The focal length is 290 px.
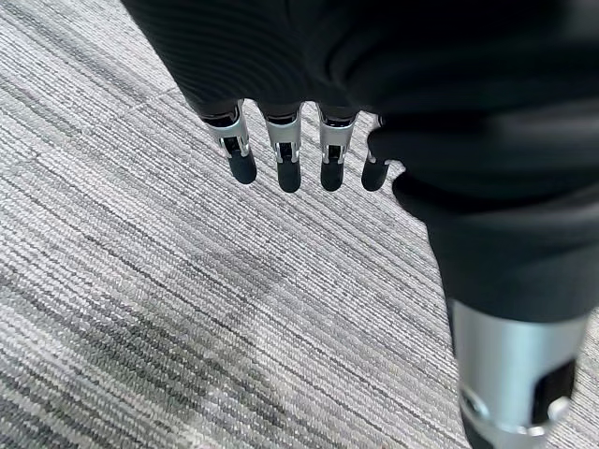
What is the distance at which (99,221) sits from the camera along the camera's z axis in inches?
8.74

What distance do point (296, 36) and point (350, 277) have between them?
24.5 centimetres

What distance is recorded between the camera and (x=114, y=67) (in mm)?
304

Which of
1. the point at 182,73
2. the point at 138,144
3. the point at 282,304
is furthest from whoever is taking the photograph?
the point at 138,144

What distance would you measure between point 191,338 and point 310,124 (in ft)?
1.002

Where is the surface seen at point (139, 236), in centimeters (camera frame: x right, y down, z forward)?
(-12.9, -0.4, 22.8)

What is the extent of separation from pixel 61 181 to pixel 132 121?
0.298 ft

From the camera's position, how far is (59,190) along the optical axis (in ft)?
0.728

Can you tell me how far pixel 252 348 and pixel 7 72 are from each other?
1.063 feet

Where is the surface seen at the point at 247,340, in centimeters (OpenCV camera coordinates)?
(-4.4, 7.4, 22.0)

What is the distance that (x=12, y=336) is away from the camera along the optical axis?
0.557 feet

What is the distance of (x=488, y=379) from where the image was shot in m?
0.068

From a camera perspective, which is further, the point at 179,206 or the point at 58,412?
the point at 179,206

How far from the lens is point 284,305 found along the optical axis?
0.808 ft

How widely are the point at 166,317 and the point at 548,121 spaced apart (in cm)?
22.3

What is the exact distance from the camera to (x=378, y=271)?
0.310 metres

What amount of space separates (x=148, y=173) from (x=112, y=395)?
17.5 centimetres

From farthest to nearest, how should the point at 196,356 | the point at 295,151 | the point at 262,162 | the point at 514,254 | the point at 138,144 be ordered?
the point at 262,162
the point at 138,144
the point at 196,356
the point at 295,151
the point at 514,254

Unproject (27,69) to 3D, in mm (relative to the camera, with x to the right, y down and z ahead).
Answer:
(-255, -157, 264)

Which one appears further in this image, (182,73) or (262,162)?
(262,162)

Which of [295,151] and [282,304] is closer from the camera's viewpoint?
[295,151]

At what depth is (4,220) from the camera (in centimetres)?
19.8

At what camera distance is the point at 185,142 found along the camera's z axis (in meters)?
0.291
